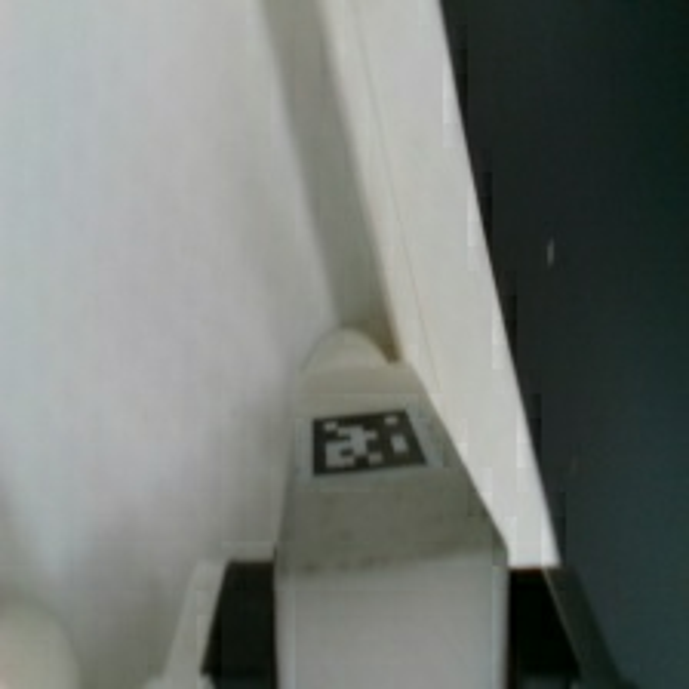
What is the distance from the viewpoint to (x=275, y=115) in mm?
147

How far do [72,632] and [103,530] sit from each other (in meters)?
0.022

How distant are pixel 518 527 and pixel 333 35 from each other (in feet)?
0.295

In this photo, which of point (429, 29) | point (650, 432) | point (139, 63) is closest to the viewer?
point (429, 29)

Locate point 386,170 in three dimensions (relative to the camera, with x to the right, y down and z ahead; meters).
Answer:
(0.009, -0.024, 0.125)

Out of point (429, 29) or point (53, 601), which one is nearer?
point (429, 29)

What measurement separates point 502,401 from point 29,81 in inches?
5.73

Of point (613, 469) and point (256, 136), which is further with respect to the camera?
point (613, 469)

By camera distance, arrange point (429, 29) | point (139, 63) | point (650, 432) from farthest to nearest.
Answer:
point (650, 432) > point (139, 63) > point (429, 29)

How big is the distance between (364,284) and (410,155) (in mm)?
34

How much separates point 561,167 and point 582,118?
0.036ft

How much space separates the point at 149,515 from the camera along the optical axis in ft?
0.506

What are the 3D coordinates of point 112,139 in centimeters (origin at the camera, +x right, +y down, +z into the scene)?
(-7.0, -3.3, 14.5)

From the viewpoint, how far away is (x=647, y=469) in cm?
16.8

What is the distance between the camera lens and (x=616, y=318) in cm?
16.3

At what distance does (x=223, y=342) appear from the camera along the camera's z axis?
151mm

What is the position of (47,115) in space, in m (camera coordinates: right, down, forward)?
(-0.089, -0.037, 0.143)

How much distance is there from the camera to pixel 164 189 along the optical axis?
0.481 ft

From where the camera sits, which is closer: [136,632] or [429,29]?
[429,29]

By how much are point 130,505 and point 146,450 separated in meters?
0.011

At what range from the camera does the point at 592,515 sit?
168 mm

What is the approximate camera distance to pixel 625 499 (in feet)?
0.552

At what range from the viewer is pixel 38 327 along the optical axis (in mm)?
148
